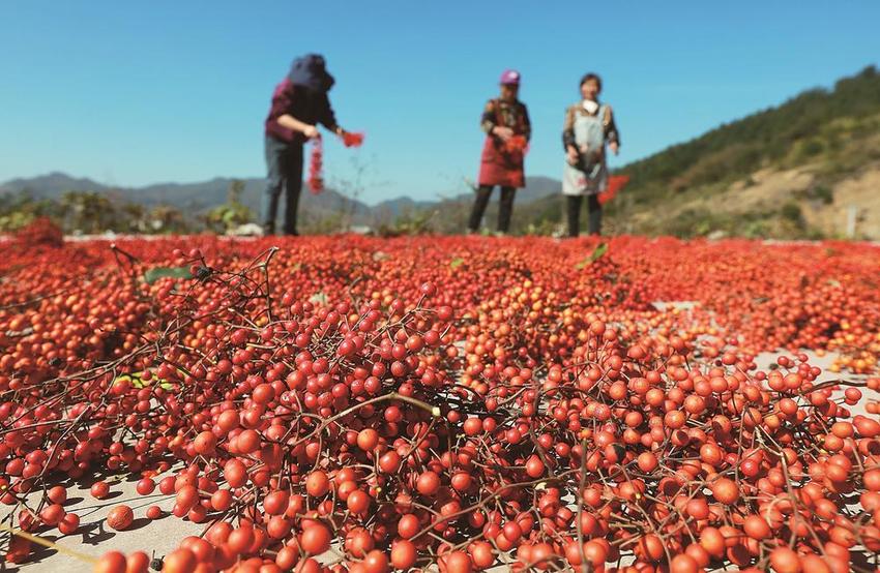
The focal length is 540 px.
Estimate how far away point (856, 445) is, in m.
1.396
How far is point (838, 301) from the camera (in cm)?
242.5
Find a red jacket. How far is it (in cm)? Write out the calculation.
Position in the image: (299, 110)
Endpoints: (266, 117), (329, 106)
Apparent size = √((329 − 266)² + (117 − 106)²) = 64 px
Actual size ≈ 53.4 cm
Depth = focal length × actual size ÷ apparent size = 540 × 53.4 ÷ 64 = 450.6 cm
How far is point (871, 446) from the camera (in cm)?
138.5
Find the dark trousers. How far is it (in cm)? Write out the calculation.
Position in the image: (282, 183)
Endpoints: (282, 230), (285, 142)
Apparent size = √((285 − 282)² + (230 − 142)²) = 88 px
Actual size ≈ 72.7 cm
Depth = focal length × actual size ÷ apparent size = 540 × 72.7 ÷ 88 = 446.1 cm
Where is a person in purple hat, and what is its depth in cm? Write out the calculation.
Position in the image: (292, 134)
Endpoints: (271, 234), (313, 54)
Apparent size = √((313 − 271)² + (234 − 54)²) = 185 px
Actual size ≈ 152.9 cm
Depth = focal length × actual size ÷ apparent size = 540 × 152.9 ÷ 185 = 446.3 cm
